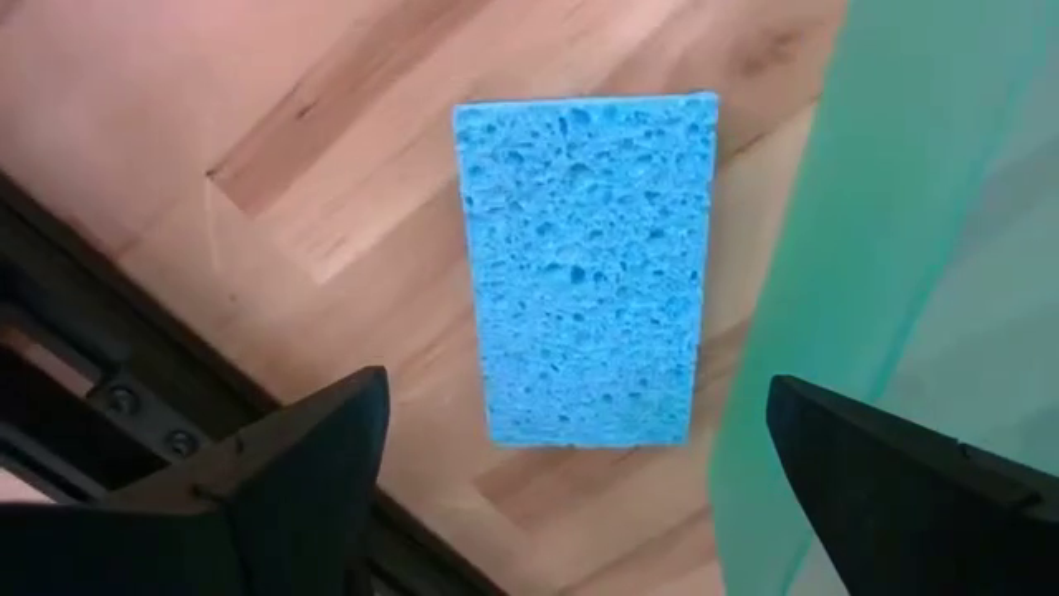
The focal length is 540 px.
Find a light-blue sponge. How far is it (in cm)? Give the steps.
Position in the image: (588, 265)
Endpoints: (472, 278), (704, 268)
Span in pixels = √((704 − 472)² + (278 − 268)²) = 232 px
Physical span ≈ 6.1 cm
Depth = focal length × physical span ÷ span in pixels = 540 × 6.1 ÷ 232 = 14.2 cm
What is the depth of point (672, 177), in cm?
13.0
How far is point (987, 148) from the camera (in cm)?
13.8
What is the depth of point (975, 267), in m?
0.153
